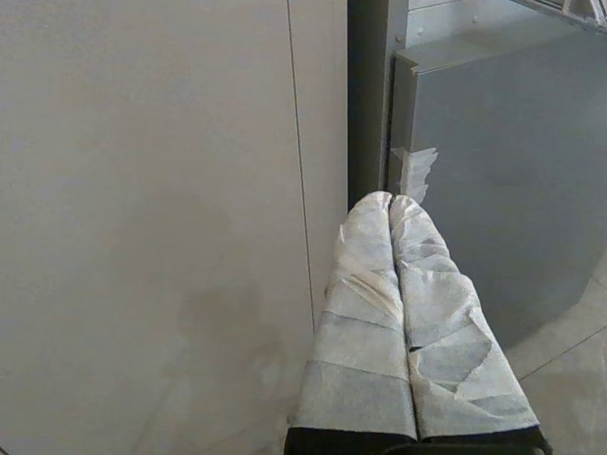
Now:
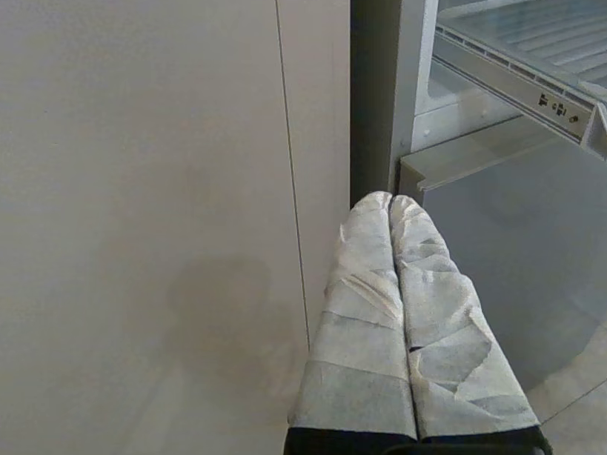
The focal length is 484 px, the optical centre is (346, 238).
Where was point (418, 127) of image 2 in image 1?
[412, 23]
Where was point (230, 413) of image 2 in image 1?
[232, 323]
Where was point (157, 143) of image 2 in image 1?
out of view
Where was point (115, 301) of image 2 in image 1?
[125, 169]
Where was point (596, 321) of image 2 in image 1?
[591, 270]
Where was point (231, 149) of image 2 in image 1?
[236, 18]
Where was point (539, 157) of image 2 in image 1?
[529, 61]
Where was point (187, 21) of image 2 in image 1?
out of view
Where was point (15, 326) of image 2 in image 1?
[32, 180]
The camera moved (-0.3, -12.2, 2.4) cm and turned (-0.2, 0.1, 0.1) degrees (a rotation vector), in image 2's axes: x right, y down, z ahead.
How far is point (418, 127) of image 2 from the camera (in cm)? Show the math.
Match in image 1: (412, 23)
Lens distortion: small
Corrected for the turn = (412, 23) rotated by (0.2, -0.1, -0.1) degrees = (411, 21)
Disparity in y = 21 - 127 = -106 px
Pixels from centre = 21 - 238 = -217 px
Depth = (focal length * move down - pixels from centre * move ahead) / disparity = (484 * (-12.2) - (-217) * 2.4) / (-106) = (-5904.8 - (-520.8)) / (-106) = -5384 / (-106) = 50.8 cm
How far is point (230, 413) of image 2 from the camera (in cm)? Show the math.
Match in image 1: (232, 323)
Lens distortion: small
Corrected for the turn = (232, 323) rotated by (0.2, -0.1, -0.1) degrees = (231, 321)
Disparity in y = 321 - 413 = -92 px
Pixels from centre = 321 - 238 = 83 px
Depth = (focal length * move down - pixels from centre * move ahead) / disparity = (484 * (-12.2) - 83 * 2.4) / (-92) = (-5904.8 - 199.2) / (-92) = -6104 / (-92) = 66.3 cm
